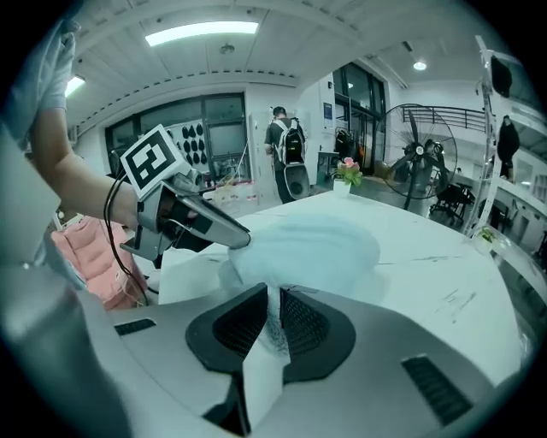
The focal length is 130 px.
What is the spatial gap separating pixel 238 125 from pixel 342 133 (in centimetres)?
277.5

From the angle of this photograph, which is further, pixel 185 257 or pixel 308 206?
pixel 308 206

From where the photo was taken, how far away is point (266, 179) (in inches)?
101.51

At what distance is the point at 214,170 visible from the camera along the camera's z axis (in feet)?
8.988

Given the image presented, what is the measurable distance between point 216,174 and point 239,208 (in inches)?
41.94

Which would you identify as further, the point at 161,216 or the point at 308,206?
the point at 308,206

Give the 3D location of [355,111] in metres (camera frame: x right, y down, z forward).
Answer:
(2.747, -3.730, 3.163)

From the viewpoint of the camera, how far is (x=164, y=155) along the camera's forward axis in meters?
0.103

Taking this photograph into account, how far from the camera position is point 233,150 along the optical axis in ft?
8.939

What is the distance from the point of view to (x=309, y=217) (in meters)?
0.329

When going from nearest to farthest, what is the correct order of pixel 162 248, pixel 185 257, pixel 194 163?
1. pixel 162 248
2. pixel 185 257
3. pixel 194 163

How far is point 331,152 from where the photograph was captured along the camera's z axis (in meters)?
2.966

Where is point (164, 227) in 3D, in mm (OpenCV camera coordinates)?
(-133, 7, 129)

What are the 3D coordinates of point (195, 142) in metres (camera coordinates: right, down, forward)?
(-1.782, -1.784, 2.385)

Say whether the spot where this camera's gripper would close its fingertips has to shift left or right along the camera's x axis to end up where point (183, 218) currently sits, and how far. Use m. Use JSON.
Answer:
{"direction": "left", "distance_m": 0.099}

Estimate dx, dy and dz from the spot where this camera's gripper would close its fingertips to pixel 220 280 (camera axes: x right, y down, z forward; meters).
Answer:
(-0.074, 0.035, 0.068)

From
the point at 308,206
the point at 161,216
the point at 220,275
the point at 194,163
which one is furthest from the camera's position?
the point at 194,163

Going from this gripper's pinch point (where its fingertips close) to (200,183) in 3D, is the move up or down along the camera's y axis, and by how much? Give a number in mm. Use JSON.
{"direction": "up", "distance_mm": 113}

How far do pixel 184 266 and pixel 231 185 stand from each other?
2.656 m

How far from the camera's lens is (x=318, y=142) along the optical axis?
9.486 ft

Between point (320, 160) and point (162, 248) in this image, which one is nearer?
point (162, 248)

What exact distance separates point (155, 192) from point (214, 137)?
3.283 m

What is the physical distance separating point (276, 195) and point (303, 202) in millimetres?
2373

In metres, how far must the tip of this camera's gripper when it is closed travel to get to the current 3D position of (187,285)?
0.142

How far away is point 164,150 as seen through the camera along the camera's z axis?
0.103 m

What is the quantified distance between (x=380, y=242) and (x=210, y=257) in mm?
343

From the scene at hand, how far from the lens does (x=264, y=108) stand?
7.448 ft
